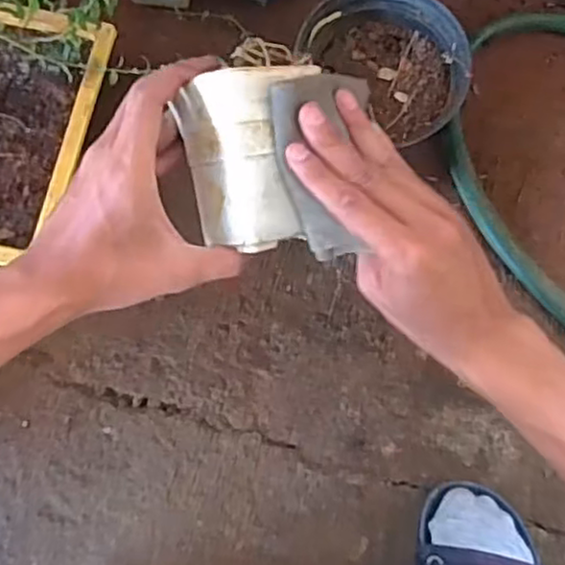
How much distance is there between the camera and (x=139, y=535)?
0.62 meters

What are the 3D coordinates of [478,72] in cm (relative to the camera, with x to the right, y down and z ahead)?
(19.6, -21.2, 64.7)

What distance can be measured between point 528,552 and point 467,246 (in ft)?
1.02

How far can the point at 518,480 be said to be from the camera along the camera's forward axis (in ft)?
2.01

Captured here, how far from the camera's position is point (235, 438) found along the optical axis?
2.061 feet

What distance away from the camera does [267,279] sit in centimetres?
63.9

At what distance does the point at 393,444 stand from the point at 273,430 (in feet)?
0.34

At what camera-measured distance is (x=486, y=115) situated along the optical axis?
25.20 inches

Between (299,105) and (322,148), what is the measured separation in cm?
2.9

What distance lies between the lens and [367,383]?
62.5 cm

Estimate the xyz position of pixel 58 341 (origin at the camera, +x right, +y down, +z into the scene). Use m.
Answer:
(-0.200, 0.047, 0.645)

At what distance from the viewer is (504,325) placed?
40.6cm

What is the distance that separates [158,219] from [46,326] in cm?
8.2

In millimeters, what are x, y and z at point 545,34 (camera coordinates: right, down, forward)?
(267, -254, 648)

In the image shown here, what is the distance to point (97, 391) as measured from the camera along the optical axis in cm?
63.9

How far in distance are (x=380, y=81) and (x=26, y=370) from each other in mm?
409

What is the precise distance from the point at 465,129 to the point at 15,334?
46.3cm

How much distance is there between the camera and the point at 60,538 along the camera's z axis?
2.060 ft
